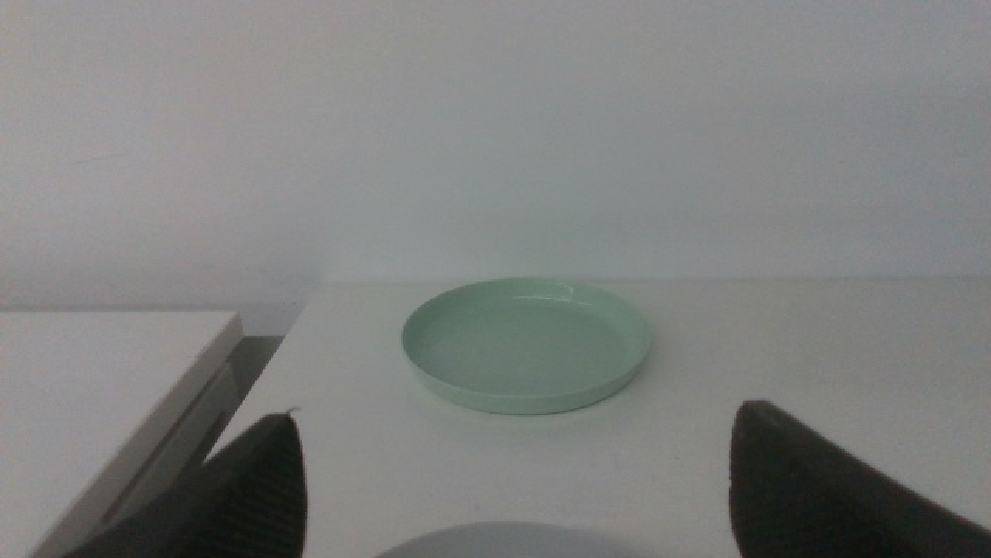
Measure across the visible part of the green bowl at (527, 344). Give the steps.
True span ≈ 18.2 cm
Opposite edges: (403, 346), (649, 346)
Apparent span = 649 - 403 = 246 px
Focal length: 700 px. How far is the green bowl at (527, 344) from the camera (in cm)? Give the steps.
Depth = focal length · true span / apparent span = 700 · 18.2 / 246 = 51.8 cm
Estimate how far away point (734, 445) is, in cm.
11.8
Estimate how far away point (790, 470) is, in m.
0.097
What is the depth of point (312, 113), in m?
0.591
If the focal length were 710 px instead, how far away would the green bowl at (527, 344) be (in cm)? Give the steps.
Depth = focal length · true span / apparent span = 710 · 18.2 / 246 = 52.5 cm
